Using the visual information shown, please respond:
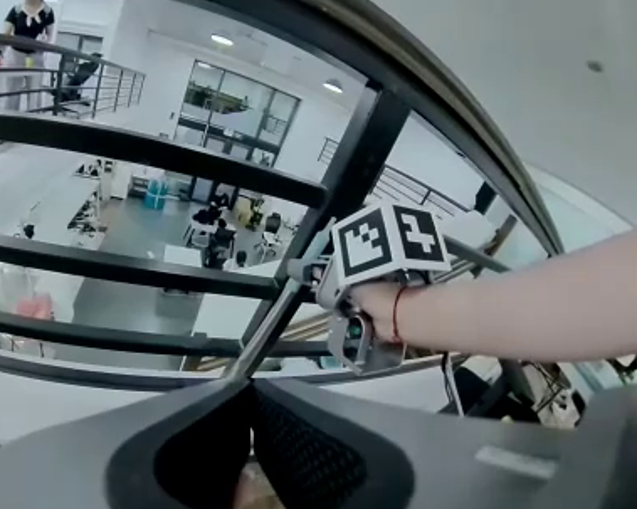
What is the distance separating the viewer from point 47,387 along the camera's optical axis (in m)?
0.312

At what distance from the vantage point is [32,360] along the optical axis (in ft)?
0.993

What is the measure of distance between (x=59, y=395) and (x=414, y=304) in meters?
0.703

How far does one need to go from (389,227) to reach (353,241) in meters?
0.038

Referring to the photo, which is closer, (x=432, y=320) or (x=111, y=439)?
(x=111, y=439)

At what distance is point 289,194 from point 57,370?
24.20 inches

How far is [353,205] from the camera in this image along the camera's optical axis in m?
0.376

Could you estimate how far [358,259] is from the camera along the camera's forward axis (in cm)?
24.0

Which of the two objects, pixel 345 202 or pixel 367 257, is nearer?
pixel 367 257

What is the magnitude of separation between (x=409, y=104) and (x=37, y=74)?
300.6 cm

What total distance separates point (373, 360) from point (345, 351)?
1.29 inches

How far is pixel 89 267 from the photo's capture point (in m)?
0.241

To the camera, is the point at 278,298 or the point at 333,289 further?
the point at 278,298

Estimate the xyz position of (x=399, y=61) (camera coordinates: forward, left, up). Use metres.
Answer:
(0.260, -0.105, 0.218)

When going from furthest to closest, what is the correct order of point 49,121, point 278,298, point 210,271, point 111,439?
point 278,298
point 210,271
point 49,121
point 111,439

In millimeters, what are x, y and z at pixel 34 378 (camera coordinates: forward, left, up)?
(295, 592, -289)

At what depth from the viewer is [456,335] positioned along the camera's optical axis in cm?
22.0

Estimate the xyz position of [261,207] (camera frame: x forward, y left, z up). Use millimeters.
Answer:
(6557, 1478, 1263)

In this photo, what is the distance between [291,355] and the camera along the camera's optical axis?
0.568 meters

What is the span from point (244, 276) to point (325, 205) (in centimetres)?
16.8

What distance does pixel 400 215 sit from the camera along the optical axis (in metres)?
0.229

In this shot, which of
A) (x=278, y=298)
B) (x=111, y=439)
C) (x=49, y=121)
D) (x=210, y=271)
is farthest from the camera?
(x=278, y=298)

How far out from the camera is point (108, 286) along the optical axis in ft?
10.638
